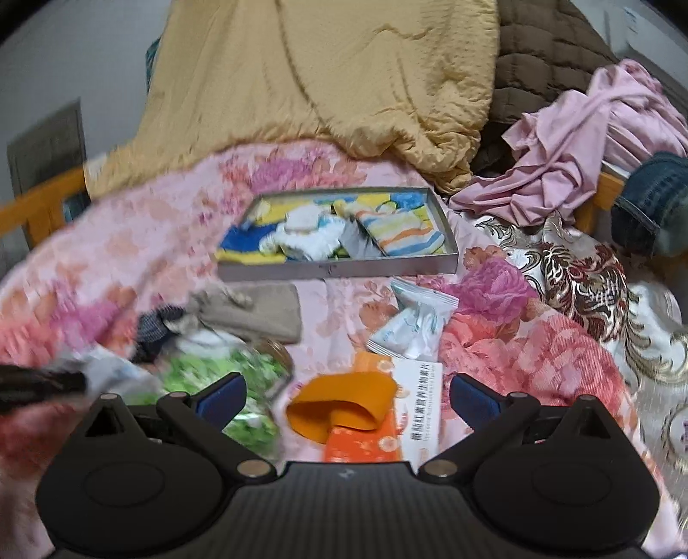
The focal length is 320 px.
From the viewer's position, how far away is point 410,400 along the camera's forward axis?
9.38 inches

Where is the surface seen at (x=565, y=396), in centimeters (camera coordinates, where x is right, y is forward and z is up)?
(17.9, 21.0, -8.1)

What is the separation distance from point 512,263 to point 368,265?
0.654 feet

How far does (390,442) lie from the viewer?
0.207 m

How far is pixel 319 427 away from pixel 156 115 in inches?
46.35

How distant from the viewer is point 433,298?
0.332 metres

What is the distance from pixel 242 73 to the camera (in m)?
0.743

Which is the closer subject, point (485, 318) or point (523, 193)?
point (485, 318)

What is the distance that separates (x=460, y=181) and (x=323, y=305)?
500 mm

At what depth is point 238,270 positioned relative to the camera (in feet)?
1.488

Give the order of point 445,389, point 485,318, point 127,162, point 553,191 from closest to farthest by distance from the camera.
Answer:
1. point 445,389
2. point 485,318
3. point 553,191
4. point 127,162

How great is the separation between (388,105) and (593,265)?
0.656 metres

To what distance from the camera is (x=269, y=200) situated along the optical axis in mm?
639

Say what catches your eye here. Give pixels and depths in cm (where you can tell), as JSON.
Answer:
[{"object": "orange band", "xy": [344, 409]}, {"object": "orange box", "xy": [366, 443], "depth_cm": 20.7}, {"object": "plastic packet", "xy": [413, 323], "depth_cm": 31.2}]

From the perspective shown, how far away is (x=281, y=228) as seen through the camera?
0.535 metres

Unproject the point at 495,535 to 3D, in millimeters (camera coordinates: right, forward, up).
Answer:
(23, 36, -37)

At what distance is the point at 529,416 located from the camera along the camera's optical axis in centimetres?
7.2

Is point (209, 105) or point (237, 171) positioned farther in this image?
point (209, 105)
